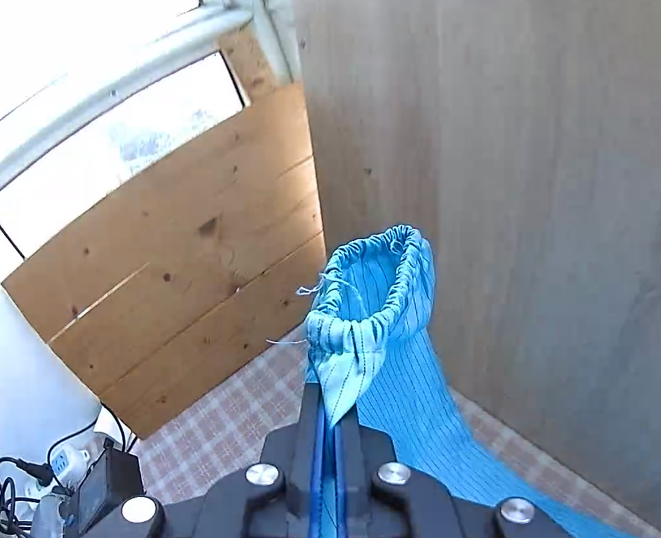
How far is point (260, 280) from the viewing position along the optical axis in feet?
1.580

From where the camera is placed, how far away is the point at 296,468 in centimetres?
7.6

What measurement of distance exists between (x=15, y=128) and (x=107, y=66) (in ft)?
0.421

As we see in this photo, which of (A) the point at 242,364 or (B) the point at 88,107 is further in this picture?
(A) the point at 242,364

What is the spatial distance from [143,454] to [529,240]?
1.586 ft

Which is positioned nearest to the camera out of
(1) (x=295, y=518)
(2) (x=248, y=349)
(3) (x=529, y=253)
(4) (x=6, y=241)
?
(1) (x=295, y=518)

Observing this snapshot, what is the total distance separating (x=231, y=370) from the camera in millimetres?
492

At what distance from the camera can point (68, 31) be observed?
1.117 ft

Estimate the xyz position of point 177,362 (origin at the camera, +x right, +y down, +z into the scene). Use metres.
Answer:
(-0.187, 0.112, 0.452)

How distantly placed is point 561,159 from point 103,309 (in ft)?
1.478

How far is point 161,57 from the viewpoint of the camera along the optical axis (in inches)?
15.02

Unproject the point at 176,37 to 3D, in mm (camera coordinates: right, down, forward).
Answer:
(-178, -271, 385)

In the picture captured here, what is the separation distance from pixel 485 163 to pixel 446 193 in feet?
0.153

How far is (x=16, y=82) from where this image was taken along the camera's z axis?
0.323m

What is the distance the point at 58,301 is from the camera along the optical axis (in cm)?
36.3

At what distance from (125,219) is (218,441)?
0.875 feet

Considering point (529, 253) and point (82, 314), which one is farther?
point (82, 314)

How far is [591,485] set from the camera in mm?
264

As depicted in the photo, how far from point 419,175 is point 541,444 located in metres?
0.273

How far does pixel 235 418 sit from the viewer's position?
43.1 centimetres

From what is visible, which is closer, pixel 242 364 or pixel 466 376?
pixel 466 376

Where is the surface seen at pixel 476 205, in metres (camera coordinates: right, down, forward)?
(0.106, -0.047, 0.276)

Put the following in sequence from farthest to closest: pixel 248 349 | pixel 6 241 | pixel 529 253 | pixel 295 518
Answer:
pixel 248 349, pixel 6 241, pixel 529 253, pixel 295 518
